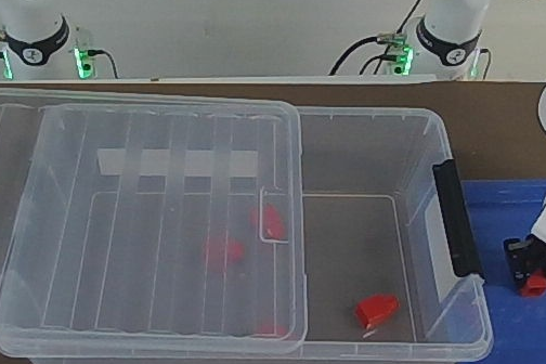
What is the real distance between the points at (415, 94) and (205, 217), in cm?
57.4
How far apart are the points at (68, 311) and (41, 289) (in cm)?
4.5
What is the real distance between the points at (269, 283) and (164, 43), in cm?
131.8
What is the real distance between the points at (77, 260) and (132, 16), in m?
1.230
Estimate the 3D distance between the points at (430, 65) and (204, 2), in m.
0.755
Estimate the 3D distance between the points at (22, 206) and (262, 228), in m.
0.312
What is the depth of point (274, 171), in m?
0.900
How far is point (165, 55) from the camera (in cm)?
200.2
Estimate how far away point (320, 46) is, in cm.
198.9
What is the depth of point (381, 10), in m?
1.895
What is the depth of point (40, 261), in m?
0.812
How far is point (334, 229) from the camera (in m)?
1.061
